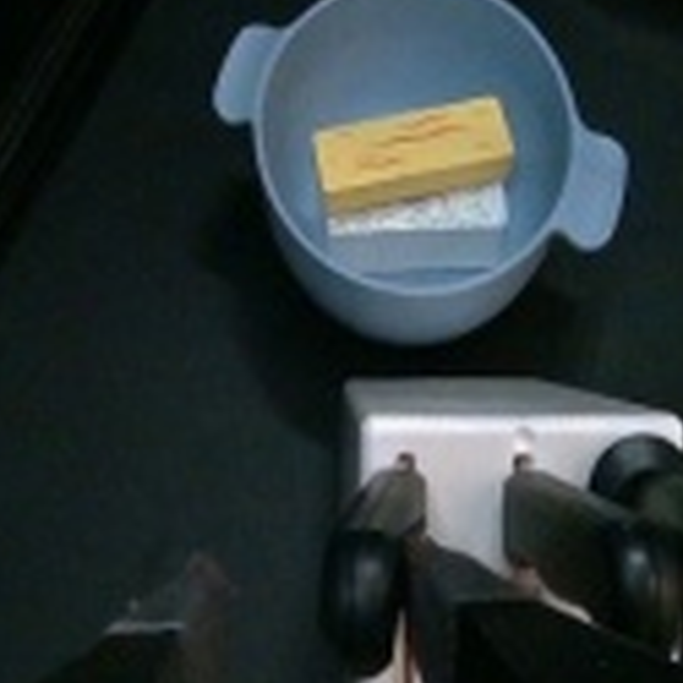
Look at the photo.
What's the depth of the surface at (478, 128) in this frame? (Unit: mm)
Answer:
345mm.
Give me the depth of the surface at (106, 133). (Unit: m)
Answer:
0.397m.
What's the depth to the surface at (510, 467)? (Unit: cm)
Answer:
19.2cm.
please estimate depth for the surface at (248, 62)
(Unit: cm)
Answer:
34.7cm.
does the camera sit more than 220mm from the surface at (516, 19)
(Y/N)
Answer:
Y.
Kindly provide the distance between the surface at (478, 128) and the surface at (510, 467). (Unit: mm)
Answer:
175mm.
